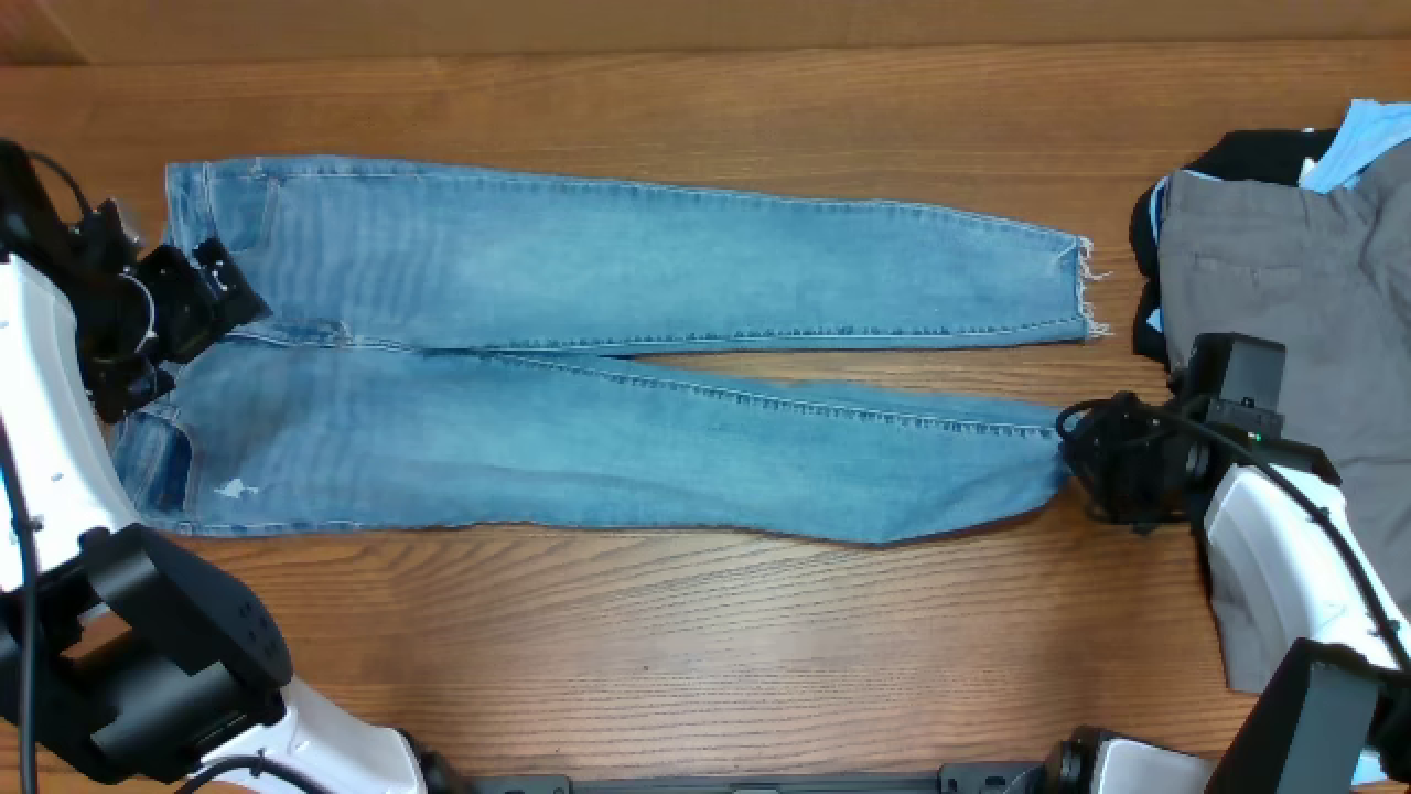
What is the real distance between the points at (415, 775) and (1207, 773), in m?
0.486
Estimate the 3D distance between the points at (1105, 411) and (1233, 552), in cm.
22.1
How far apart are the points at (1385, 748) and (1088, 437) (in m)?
0.351
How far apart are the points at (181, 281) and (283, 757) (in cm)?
33.4
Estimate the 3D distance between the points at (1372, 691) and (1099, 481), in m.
0.370
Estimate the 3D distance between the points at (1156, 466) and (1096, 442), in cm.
7.0
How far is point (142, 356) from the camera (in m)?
0.670
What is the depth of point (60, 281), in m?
0.541
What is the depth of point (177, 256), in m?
0.685
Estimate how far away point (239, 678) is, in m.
0.473
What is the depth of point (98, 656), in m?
0.472
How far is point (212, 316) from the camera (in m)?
0.678
